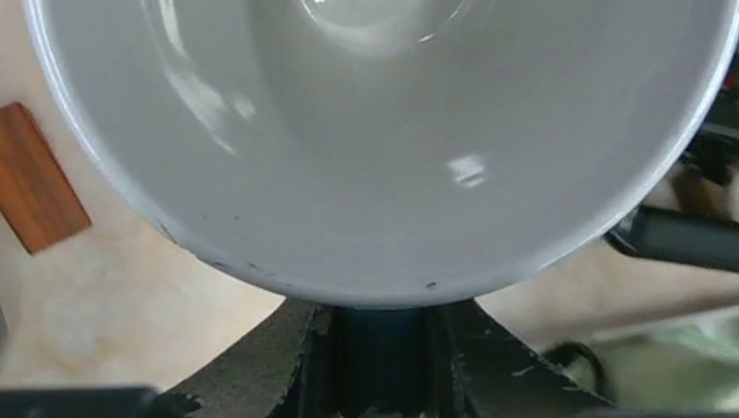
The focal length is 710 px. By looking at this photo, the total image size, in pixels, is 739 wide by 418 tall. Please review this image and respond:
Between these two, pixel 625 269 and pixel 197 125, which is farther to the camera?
pixel 625 269

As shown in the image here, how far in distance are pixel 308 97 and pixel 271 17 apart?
0.58 inches

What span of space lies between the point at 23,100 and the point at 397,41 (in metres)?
0.250

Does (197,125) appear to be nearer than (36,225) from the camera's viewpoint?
Yes

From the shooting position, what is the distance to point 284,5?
0.117 m

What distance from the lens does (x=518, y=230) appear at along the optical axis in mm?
93

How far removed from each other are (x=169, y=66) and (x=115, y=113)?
13mm

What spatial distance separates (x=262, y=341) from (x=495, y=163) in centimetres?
4.1

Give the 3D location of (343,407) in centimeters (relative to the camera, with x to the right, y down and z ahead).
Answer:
(-0.4, 3.3, 12.0)

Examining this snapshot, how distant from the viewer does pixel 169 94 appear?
9.3cm

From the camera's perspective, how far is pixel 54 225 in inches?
12.45

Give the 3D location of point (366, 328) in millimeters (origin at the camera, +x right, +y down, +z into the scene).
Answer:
(-1, 19, 115)

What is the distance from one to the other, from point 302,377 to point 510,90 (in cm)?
5.3

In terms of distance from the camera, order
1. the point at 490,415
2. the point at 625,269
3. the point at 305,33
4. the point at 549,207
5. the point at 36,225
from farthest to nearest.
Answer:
the point at 625,269
the point at 36,225
the point at 305,33
the point at 549,207
the point at 490,415

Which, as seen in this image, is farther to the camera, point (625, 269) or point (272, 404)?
point (625, 269)

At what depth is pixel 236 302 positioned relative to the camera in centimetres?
34.3

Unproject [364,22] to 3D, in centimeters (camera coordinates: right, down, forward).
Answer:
(-0.1, -3.3, 12.5)

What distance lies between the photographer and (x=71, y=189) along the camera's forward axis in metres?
0.319

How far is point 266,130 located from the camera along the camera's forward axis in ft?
0.343

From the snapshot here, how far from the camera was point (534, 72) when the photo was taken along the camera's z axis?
107 millimetres

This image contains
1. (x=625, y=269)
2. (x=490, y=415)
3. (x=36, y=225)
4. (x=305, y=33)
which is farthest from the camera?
(x=625, y=269)

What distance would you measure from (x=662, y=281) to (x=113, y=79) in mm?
386

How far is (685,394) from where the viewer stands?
321mm
